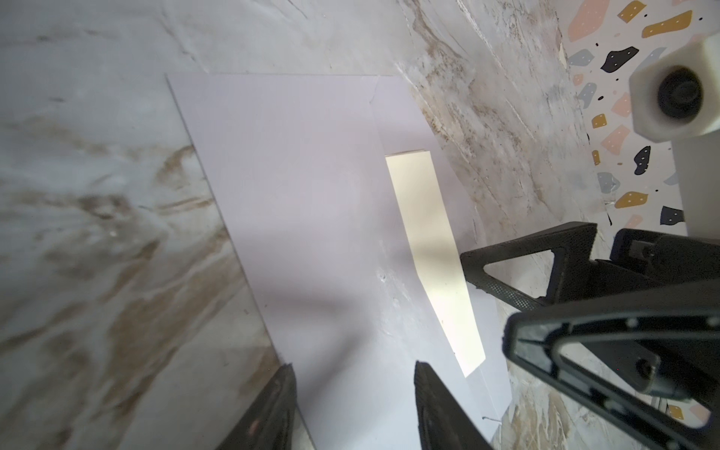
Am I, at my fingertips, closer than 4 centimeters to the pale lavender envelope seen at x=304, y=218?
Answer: no
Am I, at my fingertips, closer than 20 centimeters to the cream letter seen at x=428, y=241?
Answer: yes
